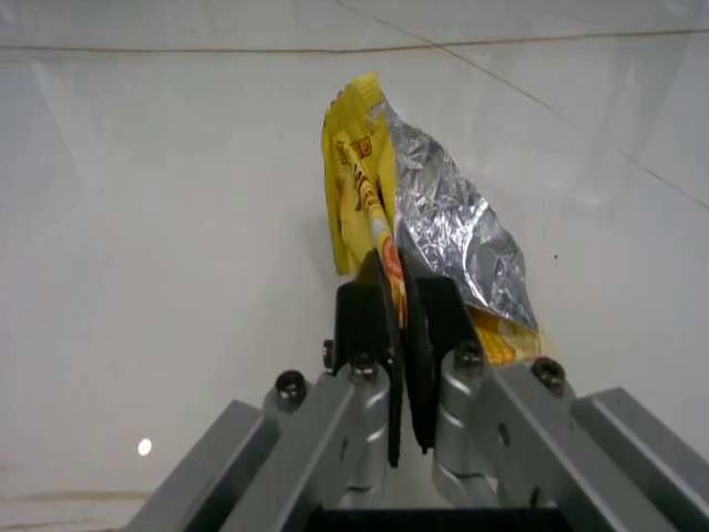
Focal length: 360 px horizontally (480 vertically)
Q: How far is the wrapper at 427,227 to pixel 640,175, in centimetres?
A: Roughly 13.8 centimetres.
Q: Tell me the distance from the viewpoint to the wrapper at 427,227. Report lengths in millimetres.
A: Roughly 129 millimetres.
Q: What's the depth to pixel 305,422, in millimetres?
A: Roughly 71 millimetres.
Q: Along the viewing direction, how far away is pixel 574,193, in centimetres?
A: Roughly 18.0 centimetres.
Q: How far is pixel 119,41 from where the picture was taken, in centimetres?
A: Roughly 37.4 centimetres.
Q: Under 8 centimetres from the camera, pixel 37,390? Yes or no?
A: No.
